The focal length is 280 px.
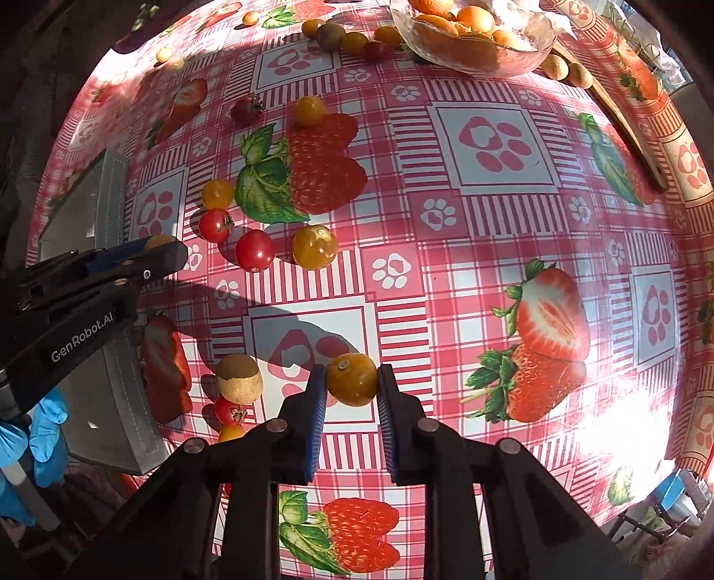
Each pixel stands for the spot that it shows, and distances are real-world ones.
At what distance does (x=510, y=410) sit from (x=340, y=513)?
0.12 m

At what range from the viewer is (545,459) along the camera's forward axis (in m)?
0.12

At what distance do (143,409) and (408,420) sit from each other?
19.5 cm

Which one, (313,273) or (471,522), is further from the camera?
(313,273)

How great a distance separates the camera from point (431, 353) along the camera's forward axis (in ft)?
0.45

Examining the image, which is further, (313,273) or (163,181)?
(163,181)

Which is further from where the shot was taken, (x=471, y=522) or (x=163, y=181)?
(x=163, y=181)

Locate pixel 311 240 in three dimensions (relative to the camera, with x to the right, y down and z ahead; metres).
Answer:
(-0.019, -0.031, 0.129)

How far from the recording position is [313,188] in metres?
0.15

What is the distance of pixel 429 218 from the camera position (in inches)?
5.45

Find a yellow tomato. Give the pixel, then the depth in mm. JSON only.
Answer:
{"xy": [353, 379], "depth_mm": 109}

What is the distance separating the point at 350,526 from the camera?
0.14 m

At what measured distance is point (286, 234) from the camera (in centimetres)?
15.2

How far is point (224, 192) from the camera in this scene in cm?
14.9

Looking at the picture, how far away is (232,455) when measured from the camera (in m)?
0.06

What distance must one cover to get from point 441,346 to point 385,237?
64 millimetres

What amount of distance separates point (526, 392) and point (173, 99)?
399mm

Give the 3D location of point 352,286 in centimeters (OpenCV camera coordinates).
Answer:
(0.1, -0.9, 14.5)
